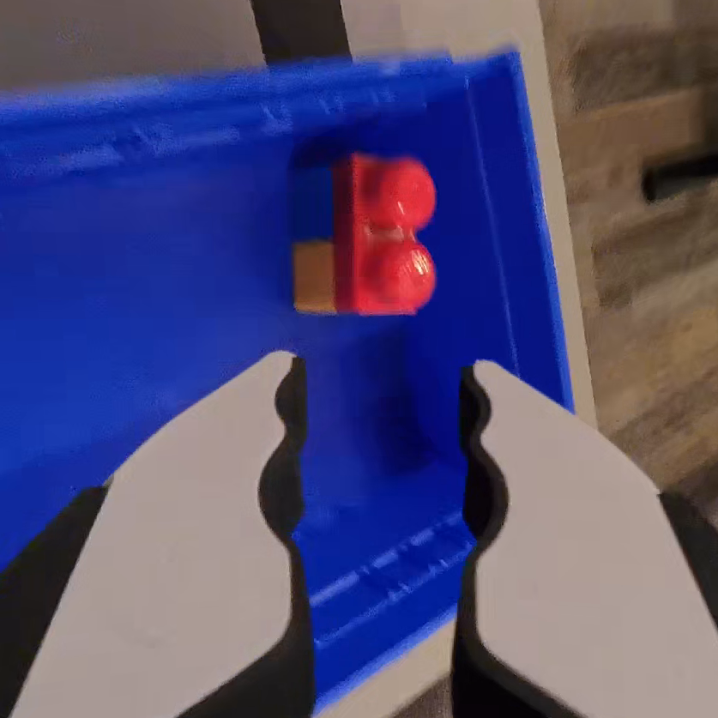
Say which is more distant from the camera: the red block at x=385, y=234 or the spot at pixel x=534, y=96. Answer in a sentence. The spot at pixel x=534, y=96 is further.
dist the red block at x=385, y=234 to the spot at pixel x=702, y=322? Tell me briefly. Around 186.0 centimeters, point to point.
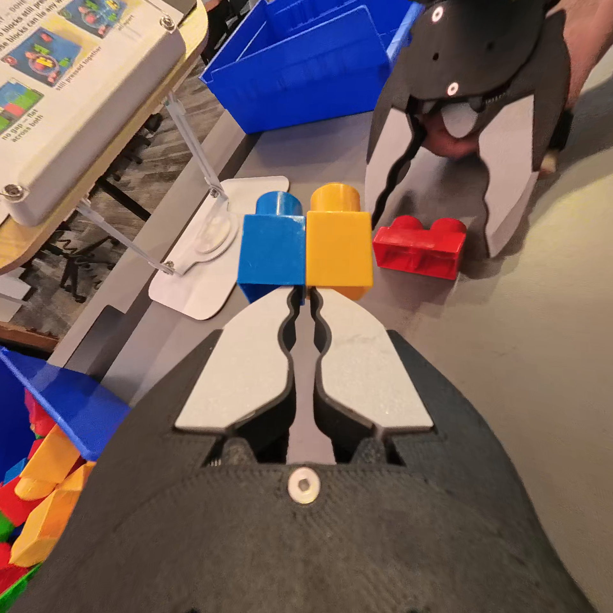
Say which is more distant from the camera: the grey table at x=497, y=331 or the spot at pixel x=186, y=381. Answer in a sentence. The grey table at x=497, y=331 is further.
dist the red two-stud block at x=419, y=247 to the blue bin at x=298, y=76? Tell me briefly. Around 30.4 centimeters, point to point.
